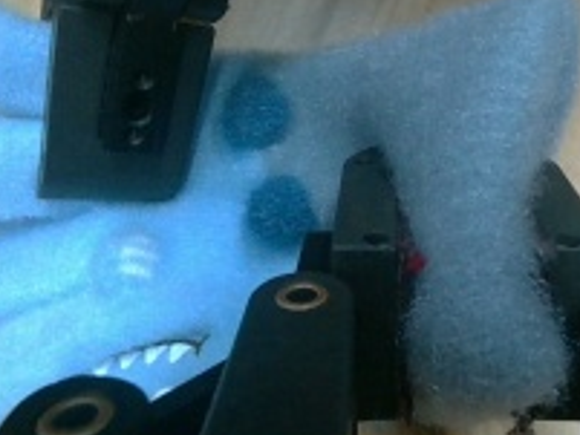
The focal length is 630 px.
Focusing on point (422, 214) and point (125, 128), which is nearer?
point (422, 214)

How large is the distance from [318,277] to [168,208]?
0.134ft

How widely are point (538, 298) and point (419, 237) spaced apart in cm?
1.7

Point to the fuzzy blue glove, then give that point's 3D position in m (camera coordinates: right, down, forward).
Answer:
(209,208), at (-0.013, -0.002, 0.104)

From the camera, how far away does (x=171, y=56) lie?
0.105 metres

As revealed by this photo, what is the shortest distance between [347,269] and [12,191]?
0.242 ft

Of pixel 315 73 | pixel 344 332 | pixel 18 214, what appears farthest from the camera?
pixel 18 214

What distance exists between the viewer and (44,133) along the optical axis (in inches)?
4.27

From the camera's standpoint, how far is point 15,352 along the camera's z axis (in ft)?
0.391

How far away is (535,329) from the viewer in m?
0.069

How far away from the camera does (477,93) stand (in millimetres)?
81

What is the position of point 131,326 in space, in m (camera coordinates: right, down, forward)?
(-0.024, 0.017, 0.105)

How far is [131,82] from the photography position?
0.347 ft

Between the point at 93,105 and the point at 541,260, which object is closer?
the point at 541,260

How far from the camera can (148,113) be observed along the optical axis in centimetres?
11.0

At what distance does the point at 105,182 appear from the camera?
11.3 centimetres

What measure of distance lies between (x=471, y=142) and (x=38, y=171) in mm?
74

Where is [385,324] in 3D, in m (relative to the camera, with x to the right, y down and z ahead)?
(0.011, 0.013, 0.074)
